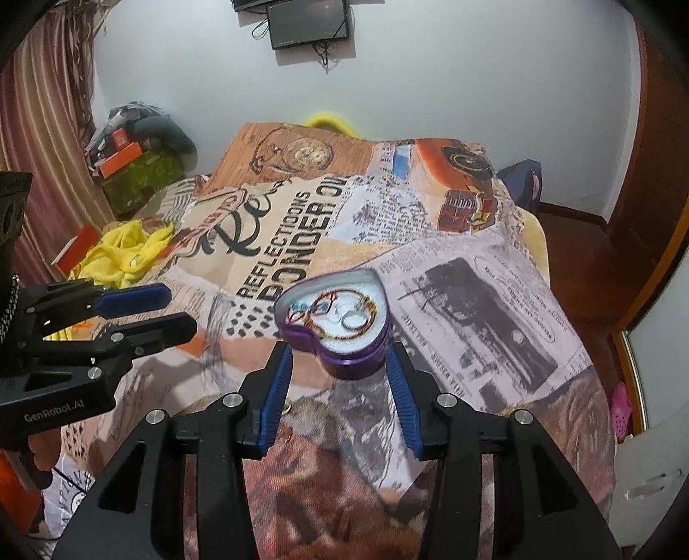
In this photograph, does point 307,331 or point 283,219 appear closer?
point 307,331

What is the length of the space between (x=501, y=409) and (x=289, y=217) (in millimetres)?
351

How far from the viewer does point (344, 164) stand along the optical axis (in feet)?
1.920

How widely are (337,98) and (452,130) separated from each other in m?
0.634

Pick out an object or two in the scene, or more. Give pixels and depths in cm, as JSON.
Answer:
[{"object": "newspaper-print blanket", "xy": [495, 310], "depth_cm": 22.3}, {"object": "crumpled yellow cloth", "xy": [125, 254], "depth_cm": 51.7}]

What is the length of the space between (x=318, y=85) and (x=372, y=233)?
4.052 feet

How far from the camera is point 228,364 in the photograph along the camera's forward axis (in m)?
0.216

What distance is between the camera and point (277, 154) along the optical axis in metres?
0.584

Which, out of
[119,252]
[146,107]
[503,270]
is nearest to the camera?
[503,270]

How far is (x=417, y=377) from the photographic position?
0.301 feet

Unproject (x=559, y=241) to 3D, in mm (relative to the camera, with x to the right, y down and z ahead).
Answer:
(1354, -267, 1174)

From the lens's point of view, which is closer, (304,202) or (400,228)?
(400,228)

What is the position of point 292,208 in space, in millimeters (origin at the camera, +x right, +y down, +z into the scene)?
(-66, -117, 390)

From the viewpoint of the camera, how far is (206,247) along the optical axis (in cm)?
33.4

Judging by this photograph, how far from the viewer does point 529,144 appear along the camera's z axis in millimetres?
1060

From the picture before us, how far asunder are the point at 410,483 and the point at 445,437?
0.354 ft

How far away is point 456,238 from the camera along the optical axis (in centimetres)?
33.2

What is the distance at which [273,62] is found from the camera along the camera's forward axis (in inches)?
39.88
